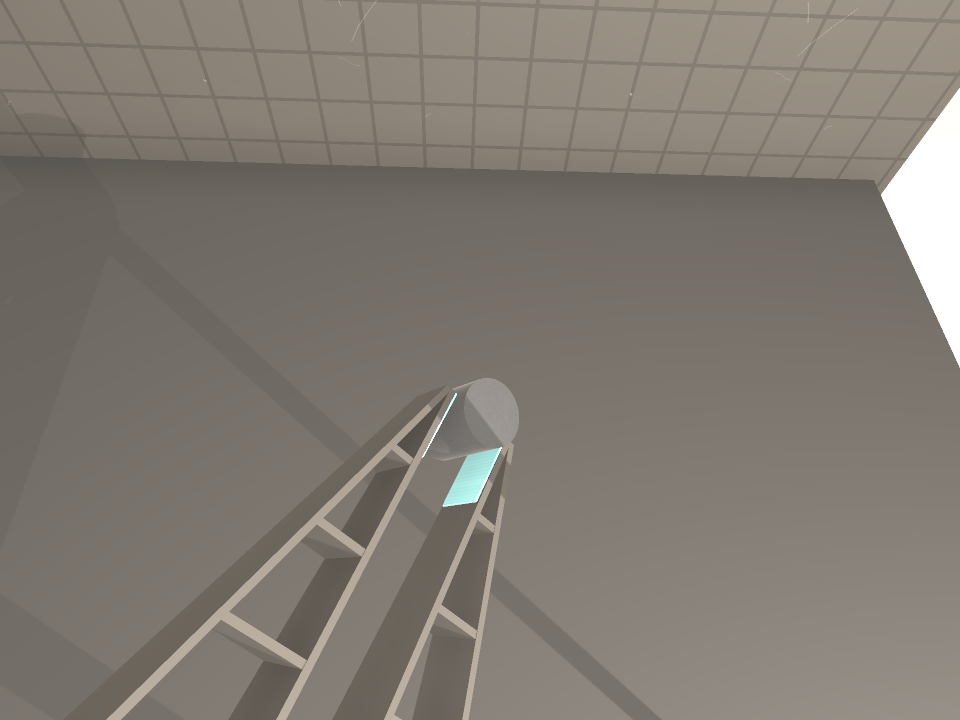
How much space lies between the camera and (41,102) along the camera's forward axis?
38.5 centimetres

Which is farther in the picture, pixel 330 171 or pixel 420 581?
pixel 330 171

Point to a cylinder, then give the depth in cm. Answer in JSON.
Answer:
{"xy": [476, 421], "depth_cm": 19.0}

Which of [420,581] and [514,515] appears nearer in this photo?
[420,581]

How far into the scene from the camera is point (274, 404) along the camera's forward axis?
0.332 m

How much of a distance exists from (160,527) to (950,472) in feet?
1.231

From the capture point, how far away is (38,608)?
0.277 m

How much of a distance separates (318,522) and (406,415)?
44 millimetres

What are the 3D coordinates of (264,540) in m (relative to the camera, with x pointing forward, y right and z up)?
(0.164, -0.053, -0.044)

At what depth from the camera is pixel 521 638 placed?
278 millimetres

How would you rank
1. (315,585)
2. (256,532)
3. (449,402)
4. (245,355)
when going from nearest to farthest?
1. (315,585)
2. (449,402)
3. (256,532)
4. (245,355)

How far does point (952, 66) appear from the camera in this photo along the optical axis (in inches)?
14.50

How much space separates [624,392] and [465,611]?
7.30 inches

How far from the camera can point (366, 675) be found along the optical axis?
171mm

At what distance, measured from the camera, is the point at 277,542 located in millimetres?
155

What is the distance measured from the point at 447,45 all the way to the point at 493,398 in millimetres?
242

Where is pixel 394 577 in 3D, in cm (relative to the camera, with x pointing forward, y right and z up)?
(28.9, -3.7, -9.5)

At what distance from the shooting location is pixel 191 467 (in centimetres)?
31.2
